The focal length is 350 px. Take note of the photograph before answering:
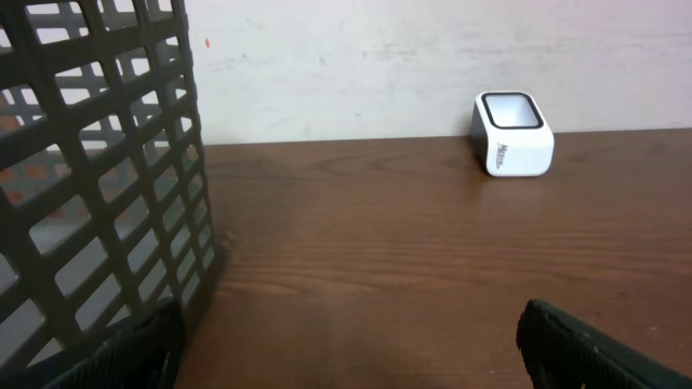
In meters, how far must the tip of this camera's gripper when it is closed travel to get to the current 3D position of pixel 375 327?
0.211

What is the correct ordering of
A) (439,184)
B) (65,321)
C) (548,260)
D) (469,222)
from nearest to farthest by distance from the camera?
(65,321) → (548,260) → (469,222) → (439,184)

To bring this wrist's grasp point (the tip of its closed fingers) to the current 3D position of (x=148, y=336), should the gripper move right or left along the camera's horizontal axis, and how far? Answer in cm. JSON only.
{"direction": "left", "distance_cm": 4.7}

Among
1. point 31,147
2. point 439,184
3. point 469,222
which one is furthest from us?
point 439,184

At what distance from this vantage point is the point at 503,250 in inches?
14.43

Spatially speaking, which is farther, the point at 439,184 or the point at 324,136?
the point at 324,136

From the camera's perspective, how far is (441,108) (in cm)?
59.6

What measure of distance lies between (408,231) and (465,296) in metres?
0.104

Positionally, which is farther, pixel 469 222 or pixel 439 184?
pixel 439 184

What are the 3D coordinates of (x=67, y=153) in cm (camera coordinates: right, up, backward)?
(-11.1, 1.7, -13.8)

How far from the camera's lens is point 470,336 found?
0.280 meters

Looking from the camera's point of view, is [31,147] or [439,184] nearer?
[31,147]

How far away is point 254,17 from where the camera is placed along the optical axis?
0.529 m

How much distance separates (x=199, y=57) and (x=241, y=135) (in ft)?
0.462

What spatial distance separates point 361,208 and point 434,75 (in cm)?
27.5

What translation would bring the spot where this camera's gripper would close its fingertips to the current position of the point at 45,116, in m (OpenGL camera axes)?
(-0.110, 0.063, -0.033)

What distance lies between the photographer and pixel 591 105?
59.1cm

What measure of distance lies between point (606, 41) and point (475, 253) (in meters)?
0.439

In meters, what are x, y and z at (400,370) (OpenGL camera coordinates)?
(0.039, -0.129, -0.258)

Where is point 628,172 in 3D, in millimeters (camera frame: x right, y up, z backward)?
(398, 33, -493)

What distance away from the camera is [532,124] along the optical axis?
47.5 centimetres

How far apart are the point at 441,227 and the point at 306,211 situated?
16.4 centimetres

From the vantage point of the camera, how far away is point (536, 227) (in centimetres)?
39.6

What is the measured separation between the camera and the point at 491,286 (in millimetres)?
324

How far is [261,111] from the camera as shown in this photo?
0.604 m

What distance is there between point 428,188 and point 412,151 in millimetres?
116

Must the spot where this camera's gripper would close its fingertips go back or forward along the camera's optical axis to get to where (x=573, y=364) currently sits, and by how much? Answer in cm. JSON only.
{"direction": "back", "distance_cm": 2.2}
